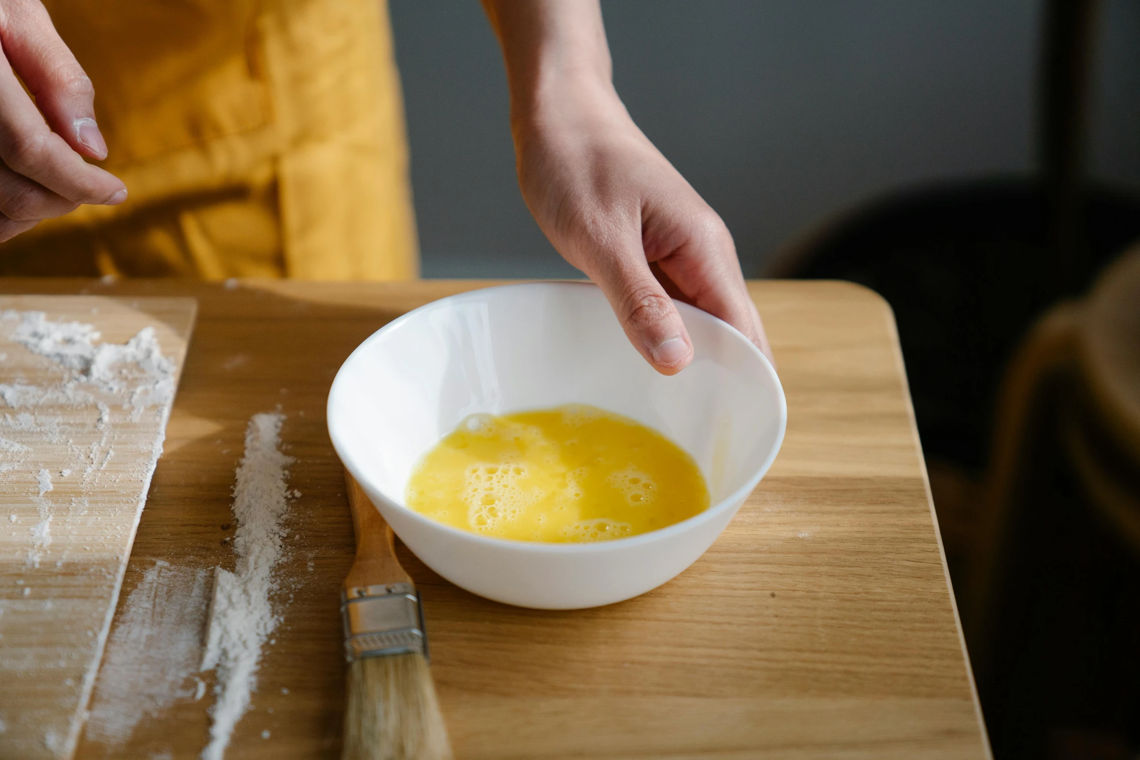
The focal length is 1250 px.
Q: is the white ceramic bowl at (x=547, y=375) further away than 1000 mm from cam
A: Nope
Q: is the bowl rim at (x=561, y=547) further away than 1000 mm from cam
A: Nope
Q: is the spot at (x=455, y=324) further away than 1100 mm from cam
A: Nope
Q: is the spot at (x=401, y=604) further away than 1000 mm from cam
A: Nope
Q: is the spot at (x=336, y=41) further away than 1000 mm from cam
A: Nope
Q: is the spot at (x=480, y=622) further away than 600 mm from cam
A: Nope
